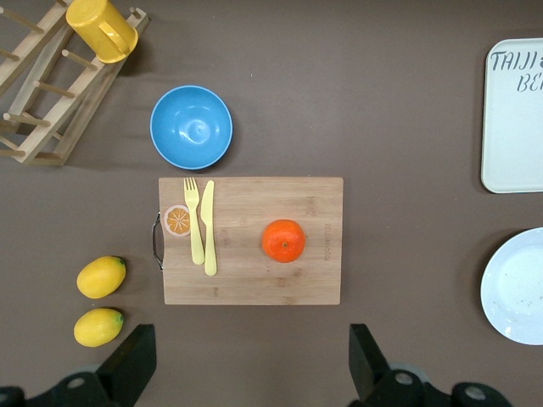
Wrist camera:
Looking at this photo, is pixel (157, 253) or pixel (83, 393) farther from where the picture was taken?
I'd go with pixel (157, 253).
Looking at this photo, what's the depth of pixel (216, 196)? A rough figure will do.
The camera is 0.59 metres from pixel (216, 196).
please estimate depth for pixel (371, 170)
A rough figure will do.
Around 0.60 metres.
Please estimate how far pixel (512, 278) lies from pixel (83, 393). A rough figure will do.
Just about 0.73 metres.
How far is pixel (285, 306) from me, looking through this camera? A rough figure will do.
Estimated at 0.62 metres.
Camera distance of pixel (512, 278)? A rough figure will do.
I'd say 0.62 metres.
Report the depth value at pixel (487, 83). A rough figure will do.
Looks like 0.57 metres.
